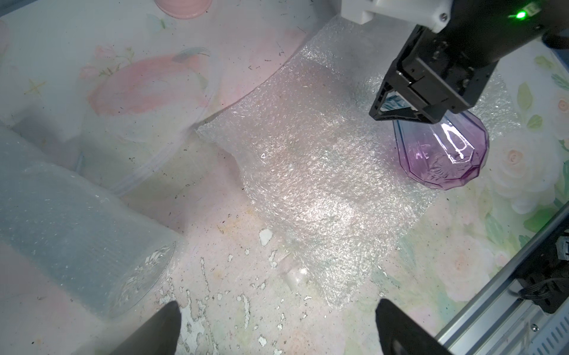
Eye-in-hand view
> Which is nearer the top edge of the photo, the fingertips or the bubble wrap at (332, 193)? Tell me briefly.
The bubble wrap at (332, 193) is closer to the top edge than the fingertips.
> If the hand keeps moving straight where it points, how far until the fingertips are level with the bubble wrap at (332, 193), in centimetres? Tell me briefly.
I'd say 19.5cm.
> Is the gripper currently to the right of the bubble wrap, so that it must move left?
nope
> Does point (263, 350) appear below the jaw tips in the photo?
Yep.
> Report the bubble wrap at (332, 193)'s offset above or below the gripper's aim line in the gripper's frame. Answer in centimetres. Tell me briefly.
Shift 4.8cm down.
